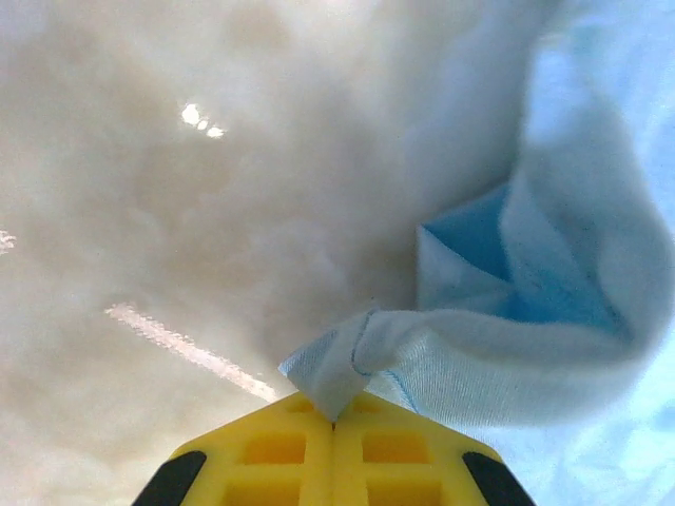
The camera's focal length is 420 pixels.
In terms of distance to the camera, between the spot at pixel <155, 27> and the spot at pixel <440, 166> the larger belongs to the spot at pixel <440, 166>.
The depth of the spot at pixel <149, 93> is 8.3 centimeters.
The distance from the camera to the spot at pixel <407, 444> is 7.2 centimeters.
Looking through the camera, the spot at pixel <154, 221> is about 9.3 centimeters away.
